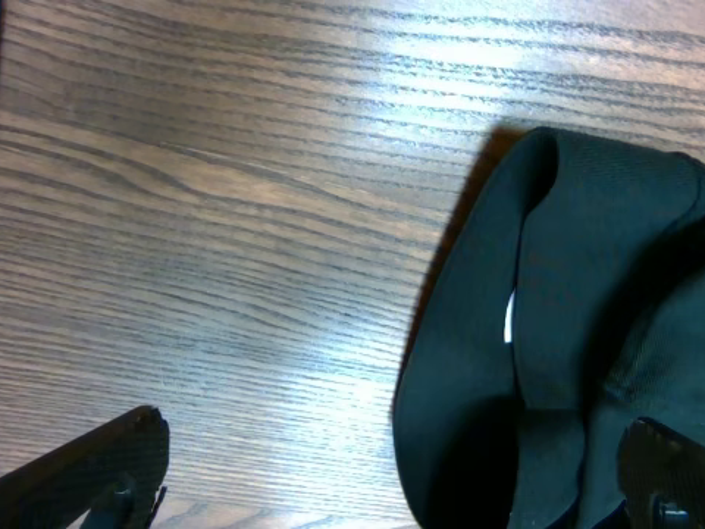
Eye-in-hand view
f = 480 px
Prompt: Looking at this photo, is point (149, 50) or point (160, 422) farther from where the picture was taken? Return JSON.
Response: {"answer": "point (149, 50)"}

Prompt: What's the depth of point (137, 376) in this frame (meters)? Return JSON.
Response: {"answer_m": 0.204}

Prompt: Does point (206, 99) appear closer to the camera than point (379, 429) in this picture? Return JSON.
Response: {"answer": true}

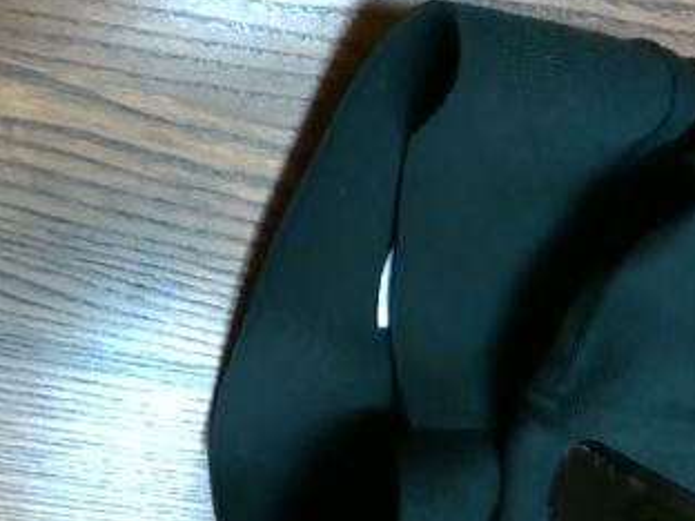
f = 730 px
Prompt: Looking at this photo, is point (255, 54) or point (54, 435) farther from where the picture was taken? Return JSON.
Response: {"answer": "point (54, 435)"}

Prompt: What's the depth of point (96, 459) in this frame (meters)? Return JSON.
Response: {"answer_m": 0.211}

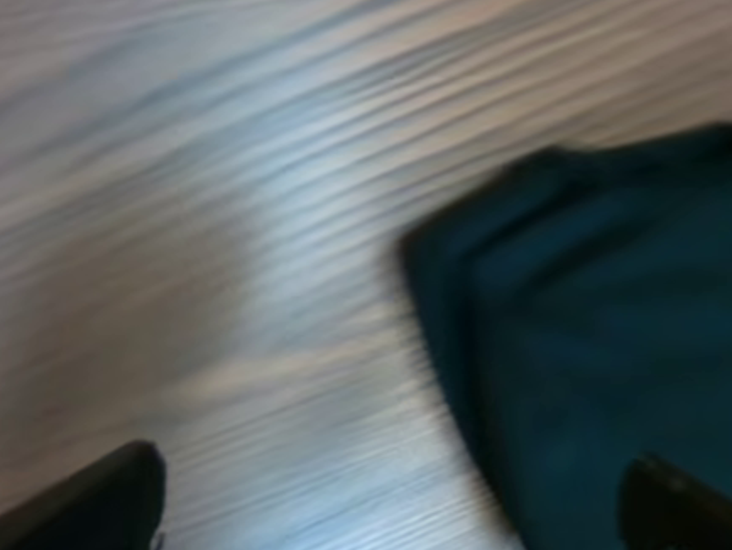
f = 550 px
Prompt: Looking at this photo, is point (518, 359) or point (10, 107) farther from where the picture was taken? Return JSON.
Response: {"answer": "point (518, 359)"}

Prompt: What's the depth of point (245, 307) in this frame (meters)? Return JSON.
Response: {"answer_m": 0.208}

